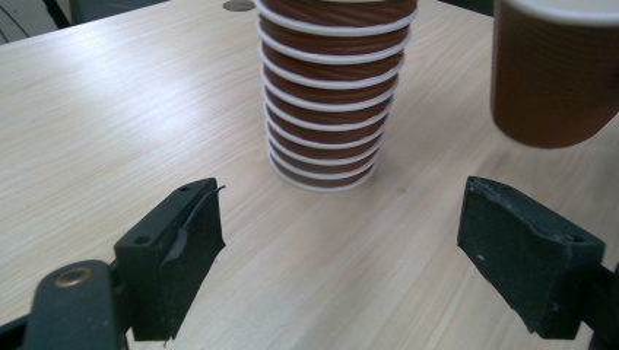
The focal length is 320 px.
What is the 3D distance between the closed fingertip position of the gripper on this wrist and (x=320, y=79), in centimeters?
7.5

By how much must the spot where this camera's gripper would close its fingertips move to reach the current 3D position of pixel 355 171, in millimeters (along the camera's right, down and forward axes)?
(22, -9, 107)

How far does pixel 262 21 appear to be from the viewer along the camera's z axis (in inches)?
6.55

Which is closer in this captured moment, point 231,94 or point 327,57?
point 327,57

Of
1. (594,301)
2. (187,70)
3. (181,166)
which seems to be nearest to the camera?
(594,301)

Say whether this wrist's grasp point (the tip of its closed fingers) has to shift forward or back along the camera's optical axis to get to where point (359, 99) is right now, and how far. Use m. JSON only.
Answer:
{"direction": "forward", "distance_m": 0.062}

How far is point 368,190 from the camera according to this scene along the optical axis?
0.762 feet

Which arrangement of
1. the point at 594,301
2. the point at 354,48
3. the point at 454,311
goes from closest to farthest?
the point at 594,301 < the point at 354,48 < the point at 454,311

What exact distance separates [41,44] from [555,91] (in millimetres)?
498

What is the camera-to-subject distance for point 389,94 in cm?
18.6

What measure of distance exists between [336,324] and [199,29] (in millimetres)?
390

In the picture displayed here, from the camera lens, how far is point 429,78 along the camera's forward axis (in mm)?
343

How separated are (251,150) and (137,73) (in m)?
0.18

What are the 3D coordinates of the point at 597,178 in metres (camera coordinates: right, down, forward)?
(0.230, 0.003, 0.249)

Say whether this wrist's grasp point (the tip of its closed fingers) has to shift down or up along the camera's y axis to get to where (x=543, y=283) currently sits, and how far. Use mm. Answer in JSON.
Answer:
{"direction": "down", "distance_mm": 17}

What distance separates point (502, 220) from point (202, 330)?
152 mm

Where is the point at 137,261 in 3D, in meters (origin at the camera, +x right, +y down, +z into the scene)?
(-0.034, 0.018, 0.063)

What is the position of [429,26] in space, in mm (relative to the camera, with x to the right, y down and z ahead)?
(169, -205, 436)

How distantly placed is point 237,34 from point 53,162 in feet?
0.84

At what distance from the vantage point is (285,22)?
0.15 metres

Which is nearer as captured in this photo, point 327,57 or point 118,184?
point 327,57

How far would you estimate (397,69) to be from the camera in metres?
0.18

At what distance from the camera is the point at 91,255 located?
0.622 ft

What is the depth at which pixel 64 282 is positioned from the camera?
5.9 cm

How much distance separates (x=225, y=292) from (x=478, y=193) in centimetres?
14.4

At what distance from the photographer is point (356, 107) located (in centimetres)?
17.6

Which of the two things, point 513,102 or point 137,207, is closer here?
point 513,102
